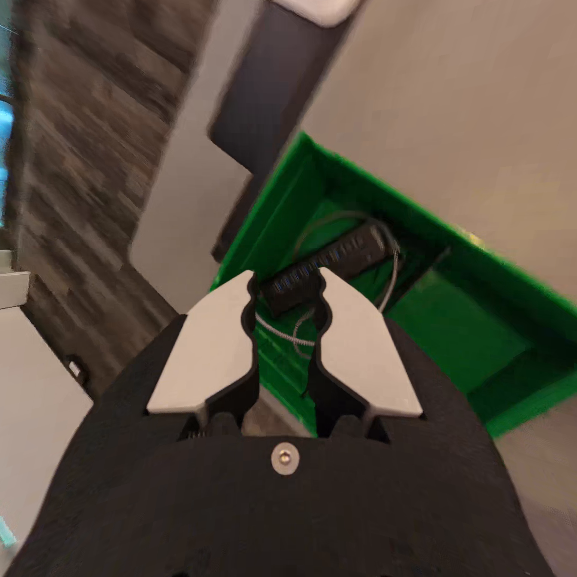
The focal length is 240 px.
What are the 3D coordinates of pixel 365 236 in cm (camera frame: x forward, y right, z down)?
(25.2, 8.0, -5.4)

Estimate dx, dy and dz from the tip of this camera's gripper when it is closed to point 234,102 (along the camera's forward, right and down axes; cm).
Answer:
(17.1, -6.9, -23.3)

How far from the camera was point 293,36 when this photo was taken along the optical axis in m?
0.27

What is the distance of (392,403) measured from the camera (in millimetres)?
64

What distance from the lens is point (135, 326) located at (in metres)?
1.72

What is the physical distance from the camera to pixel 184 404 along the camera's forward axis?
0.206 feet

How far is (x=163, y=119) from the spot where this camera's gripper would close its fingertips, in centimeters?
156.7

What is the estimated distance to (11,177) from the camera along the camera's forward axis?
6.794 ft

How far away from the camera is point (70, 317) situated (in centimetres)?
210.4

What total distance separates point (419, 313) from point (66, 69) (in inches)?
95.32

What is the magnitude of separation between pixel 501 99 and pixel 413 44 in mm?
96

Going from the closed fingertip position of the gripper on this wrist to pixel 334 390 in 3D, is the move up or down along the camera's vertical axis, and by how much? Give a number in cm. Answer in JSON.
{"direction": "down", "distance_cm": 3.7}

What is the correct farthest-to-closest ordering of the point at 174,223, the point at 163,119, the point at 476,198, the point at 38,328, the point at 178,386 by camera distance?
the point at 38,328, the point at 163,119, the point at 174,223, the point at 476,198, the point at 178,386

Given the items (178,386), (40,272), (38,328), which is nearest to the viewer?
(178,386)

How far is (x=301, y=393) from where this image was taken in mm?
263

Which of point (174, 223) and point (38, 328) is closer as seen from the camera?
point (174, 223)

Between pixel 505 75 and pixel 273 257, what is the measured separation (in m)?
0.27

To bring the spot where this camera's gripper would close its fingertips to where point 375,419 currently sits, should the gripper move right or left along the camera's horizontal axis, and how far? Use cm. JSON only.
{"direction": "right", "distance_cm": 2.3}

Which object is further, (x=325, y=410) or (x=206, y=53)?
(x=206, y=53)

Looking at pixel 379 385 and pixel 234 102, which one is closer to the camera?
pixel 379 385

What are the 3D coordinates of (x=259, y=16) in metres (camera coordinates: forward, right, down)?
(0.283, -0.034, -0.318)

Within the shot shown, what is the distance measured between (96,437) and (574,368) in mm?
297

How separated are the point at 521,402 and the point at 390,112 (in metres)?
0.29

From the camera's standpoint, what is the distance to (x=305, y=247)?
12.12 inches

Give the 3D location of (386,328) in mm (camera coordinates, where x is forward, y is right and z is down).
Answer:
(89, 36, 14)

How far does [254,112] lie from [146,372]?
34.1cm

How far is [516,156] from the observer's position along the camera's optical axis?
21.3cm
